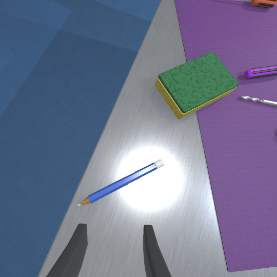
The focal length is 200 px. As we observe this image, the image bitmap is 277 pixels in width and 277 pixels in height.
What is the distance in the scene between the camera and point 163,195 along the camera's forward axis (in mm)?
267

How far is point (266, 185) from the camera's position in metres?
0.29

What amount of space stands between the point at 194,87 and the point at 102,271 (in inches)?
10.66

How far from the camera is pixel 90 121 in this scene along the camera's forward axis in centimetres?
99.6

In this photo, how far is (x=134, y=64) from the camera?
1.084 feet

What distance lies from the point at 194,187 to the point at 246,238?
9.0 centimetres

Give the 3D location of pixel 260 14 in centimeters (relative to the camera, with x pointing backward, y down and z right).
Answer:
(-41.7, -25.4, 24.9)

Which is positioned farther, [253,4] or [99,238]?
[253,4]

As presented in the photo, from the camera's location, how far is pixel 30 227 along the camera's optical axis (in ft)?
2.63

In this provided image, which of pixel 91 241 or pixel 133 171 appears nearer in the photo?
pixel 91 241

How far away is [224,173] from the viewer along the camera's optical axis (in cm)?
28.9

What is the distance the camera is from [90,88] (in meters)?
1.06

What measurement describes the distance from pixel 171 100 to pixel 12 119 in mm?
924

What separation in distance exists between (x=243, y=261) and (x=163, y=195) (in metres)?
0.12

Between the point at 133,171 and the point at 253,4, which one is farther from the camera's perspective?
the point at 253,4

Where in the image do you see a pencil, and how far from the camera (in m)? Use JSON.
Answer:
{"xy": [122, 183], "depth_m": 0.254}

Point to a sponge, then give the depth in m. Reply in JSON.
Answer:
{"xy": [195, 84], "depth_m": 0.300}

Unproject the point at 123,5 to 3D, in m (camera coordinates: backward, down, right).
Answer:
(-1.300, -0.879, -0.097)

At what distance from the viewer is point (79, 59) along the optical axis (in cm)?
110.9
